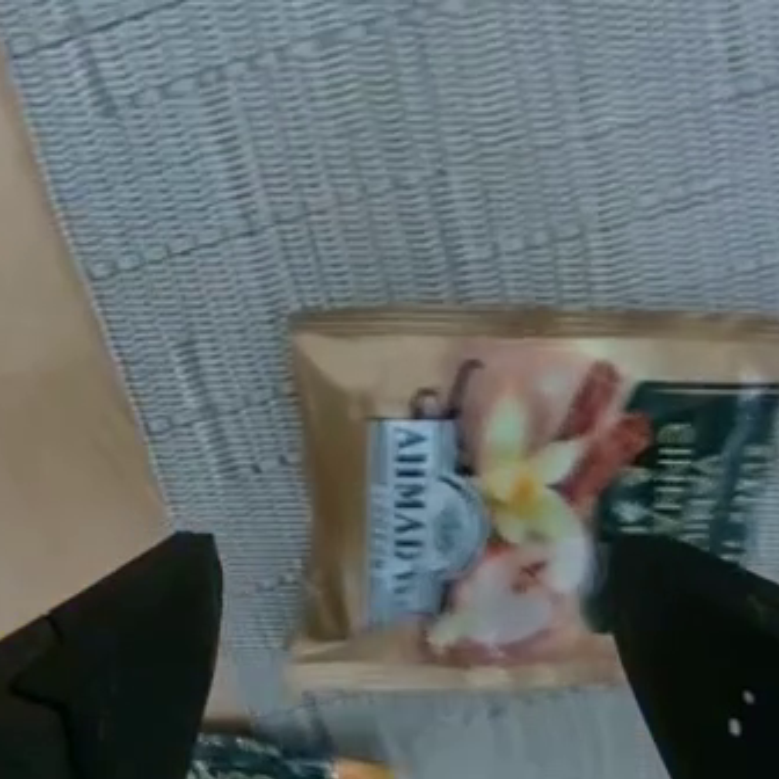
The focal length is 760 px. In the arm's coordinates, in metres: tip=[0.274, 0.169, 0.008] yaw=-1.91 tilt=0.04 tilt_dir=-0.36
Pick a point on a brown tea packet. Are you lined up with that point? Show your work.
Brown tea packet: at (545, 501)
Spot straight below the gripper: (411, 529)
Error right in the picture ≈ 0.021 m
Error up in the picture ≈ 0.004 m
Picture right, in the arm's axes = (cos(yaw), sin(yaw)) = (cos(-1.91), sin(-1.91)) = (-0.333, -0.943)
Picture up, in the arm's axes = (-sin(yaw), cos(yaw)) = (0.943, -0.333)
Move = error right × picture right + error up × picture up = 0.021 × (-0.333, -0.943) + 0.004 × (0.943, -0.333) = (-0.003, -0.021) m
Target = tip + move = (0.274, 0.169) + (-0.003, -0.021) = (0.271, 0.148) m
Distance to move = √((-0.003)² + (-0.021)²) = 0.021 m
Lined up (within 0.02 m)? 0.021 ≥ 0.02, so no
